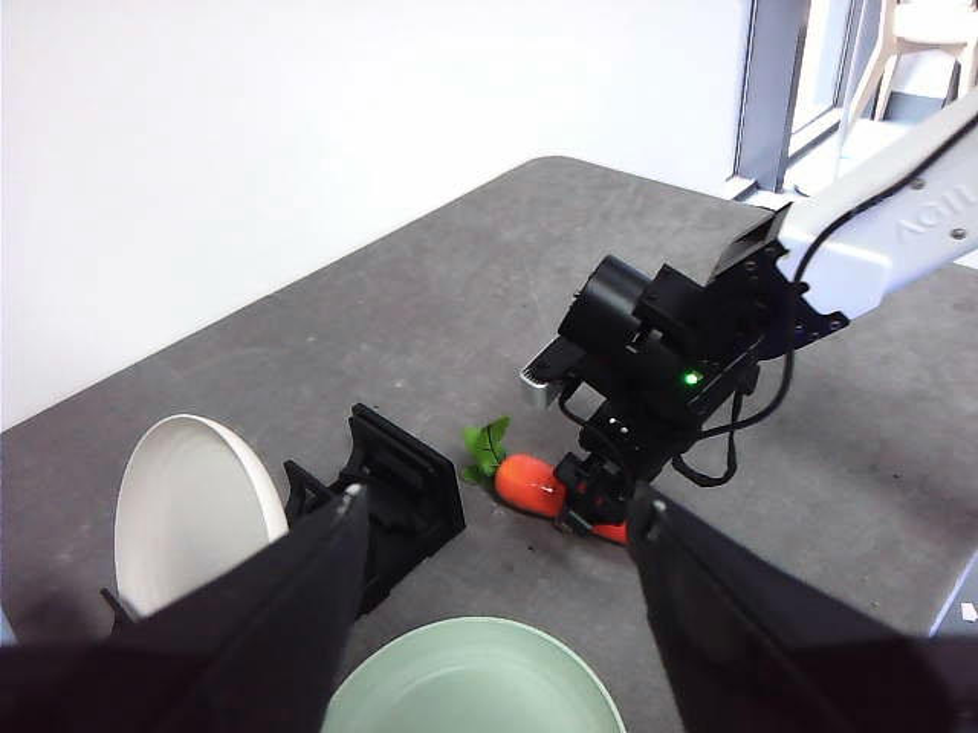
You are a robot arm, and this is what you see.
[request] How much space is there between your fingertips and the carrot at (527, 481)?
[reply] Around 432 mm, I'd say.
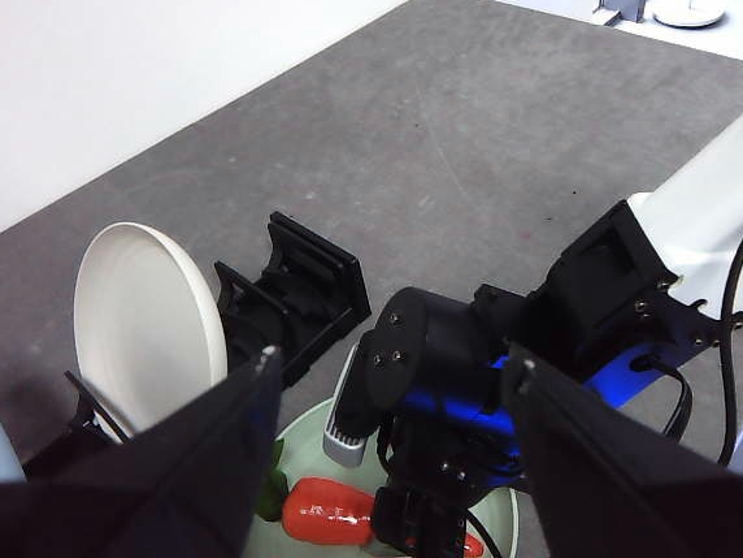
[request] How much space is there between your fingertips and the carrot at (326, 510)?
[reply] Around 297 mm, I'd say.
